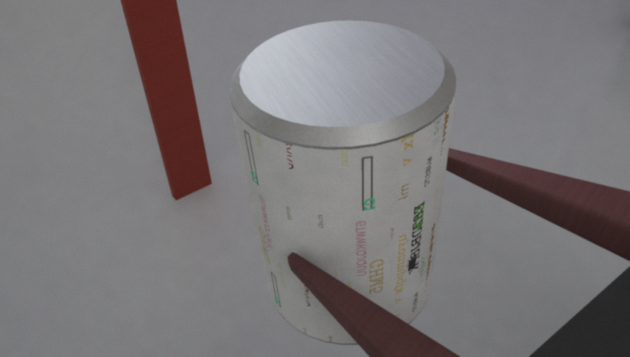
The can located at [345, 163] and the surface at [163, 41] sit about 1.66 meters from each other.
The 3D distance between the surface at [310, 19] and the surface at [68, 19] comes to 1.50 meters.
Looking through the camera, the can located at [345, 163] is about 0.15 meters away.
The camera depth at the surface at [175, 195] is 2.04 meters.
From where the picture was taken, the surface at [163, 41] is about 1.68 meters away.
The surface at [373, 155] is at a depth of 0.15 meters.
Between the surface at [530, 252] and the surface at [68, 19], the nearer to the camera turns out to be the surface at [530, 252].
